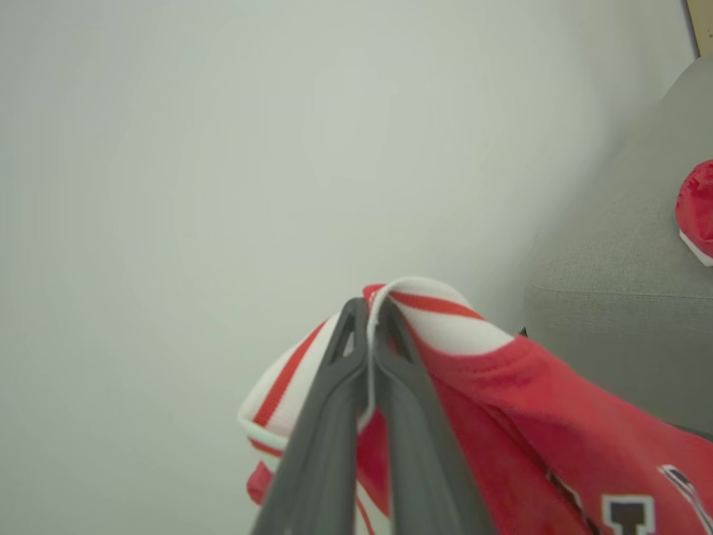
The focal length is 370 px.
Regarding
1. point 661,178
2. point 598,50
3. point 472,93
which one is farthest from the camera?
point 598,50

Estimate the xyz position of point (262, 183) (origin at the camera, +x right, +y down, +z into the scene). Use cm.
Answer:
(-16.2, -14.6, 63.6)

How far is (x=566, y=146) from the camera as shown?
1.028 metres

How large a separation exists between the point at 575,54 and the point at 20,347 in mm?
1475

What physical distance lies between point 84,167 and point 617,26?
1.604 m

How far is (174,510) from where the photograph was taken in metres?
0.593

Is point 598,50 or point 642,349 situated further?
point 598,50

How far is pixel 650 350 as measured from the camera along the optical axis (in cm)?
46.7

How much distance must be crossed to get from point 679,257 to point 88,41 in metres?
0.868

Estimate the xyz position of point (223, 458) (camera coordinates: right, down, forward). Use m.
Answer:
(-0.223, 0.323, 0.625)

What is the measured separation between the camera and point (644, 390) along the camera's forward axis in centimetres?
50.7

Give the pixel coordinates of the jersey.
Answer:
(570, 438)

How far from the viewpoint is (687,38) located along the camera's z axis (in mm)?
1434

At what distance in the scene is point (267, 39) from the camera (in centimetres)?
62.0

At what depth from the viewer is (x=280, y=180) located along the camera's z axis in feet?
2.132

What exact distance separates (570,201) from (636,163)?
0.377 m

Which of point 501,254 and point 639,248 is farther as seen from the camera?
point 501,254

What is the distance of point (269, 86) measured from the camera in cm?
62.9
